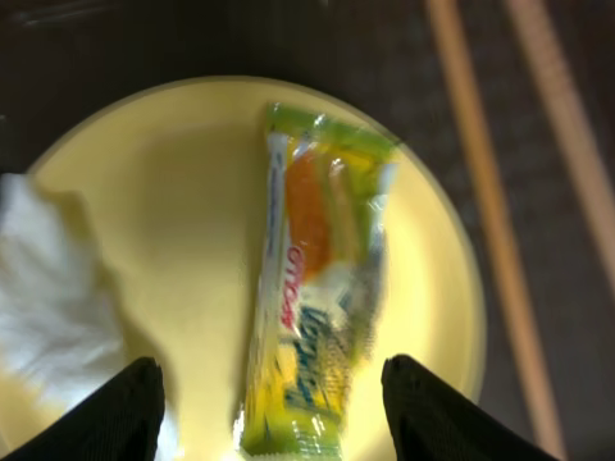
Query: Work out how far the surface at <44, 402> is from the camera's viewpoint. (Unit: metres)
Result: 0.143
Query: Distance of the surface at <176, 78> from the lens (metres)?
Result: 0.166
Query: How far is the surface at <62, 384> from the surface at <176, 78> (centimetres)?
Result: 12.2
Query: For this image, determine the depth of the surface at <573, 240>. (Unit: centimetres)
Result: 19.7
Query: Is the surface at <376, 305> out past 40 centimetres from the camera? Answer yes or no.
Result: No.
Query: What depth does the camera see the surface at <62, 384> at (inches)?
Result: 5.0
